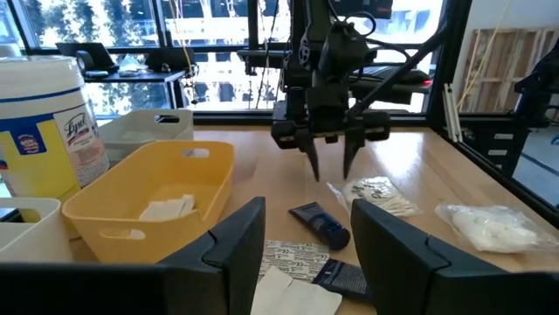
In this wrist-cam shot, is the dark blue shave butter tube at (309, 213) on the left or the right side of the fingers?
Right.
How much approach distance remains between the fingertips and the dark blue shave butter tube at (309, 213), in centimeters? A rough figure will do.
24 centimeters.
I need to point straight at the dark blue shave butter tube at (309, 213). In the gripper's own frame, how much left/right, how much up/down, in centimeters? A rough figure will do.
3 centimeters to the right, 14 centimeters down.
